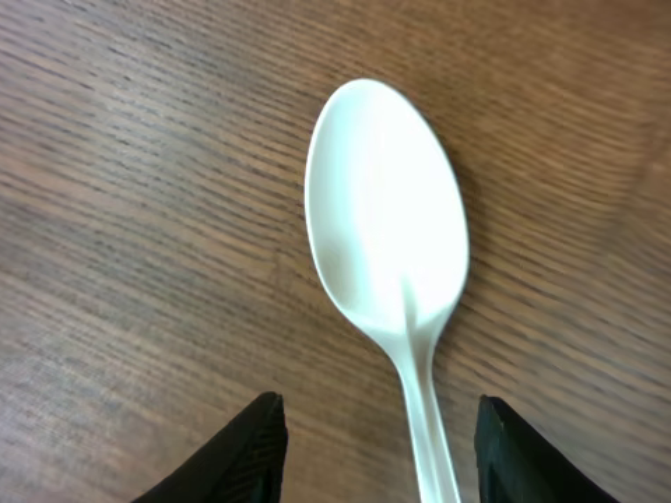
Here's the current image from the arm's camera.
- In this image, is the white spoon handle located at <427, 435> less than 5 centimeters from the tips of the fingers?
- Yes
